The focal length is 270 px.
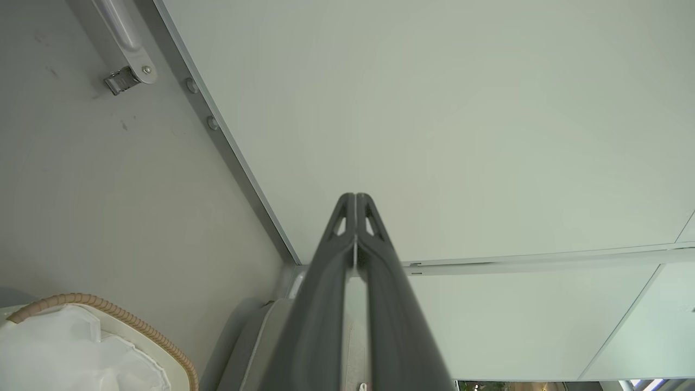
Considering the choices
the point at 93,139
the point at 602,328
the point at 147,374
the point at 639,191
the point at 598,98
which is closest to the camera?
the point at 147,374

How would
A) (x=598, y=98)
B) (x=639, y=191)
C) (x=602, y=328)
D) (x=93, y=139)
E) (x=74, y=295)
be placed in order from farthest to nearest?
(x=602, y=328) > (x=639, y=191) > (x=598, y=98) > (x=93, y=139) > (x=74, y=295)

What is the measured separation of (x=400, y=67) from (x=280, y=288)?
79.8cm

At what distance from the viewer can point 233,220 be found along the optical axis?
0.741 meters

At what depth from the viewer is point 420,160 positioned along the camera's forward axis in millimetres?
635

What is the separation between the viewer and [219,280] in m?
0.663

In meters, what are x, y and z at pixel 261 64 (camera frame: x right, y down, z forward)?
(-0.181, -0.257, 0.550)

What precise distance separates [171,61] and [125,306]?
20.76 inches

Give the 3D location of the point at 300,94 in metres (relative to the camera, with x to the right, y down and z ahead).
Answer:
(-0.103, -0.203, 0.577)

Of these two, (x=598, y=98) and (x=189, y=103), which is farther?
(x=189, y=103)

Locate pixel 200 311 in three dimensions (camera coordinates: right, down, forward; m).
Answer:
(-0.338, 0.287, 0.595)

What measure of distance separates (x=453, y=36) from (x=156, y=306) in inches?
29.88

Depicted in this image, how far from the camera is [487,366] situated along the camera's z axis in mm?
1183

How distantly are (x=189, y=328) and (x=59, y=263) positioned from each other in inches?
11.37

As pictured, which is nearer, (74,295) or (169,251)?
(74,295)

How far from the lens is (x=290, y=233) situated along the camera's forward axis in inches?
33.36

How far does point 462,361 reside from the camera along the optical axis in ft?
3.853

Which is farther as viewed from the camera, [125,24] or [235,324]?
[235,324]

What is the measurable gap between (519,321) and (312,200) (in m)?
0.877

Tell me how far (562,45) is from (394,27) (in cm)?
29.8

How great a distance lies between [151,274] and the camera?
1.635ft

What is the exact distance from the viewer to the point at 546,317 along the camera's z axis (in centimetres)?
90.9

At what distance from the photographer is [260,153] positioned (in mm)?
681
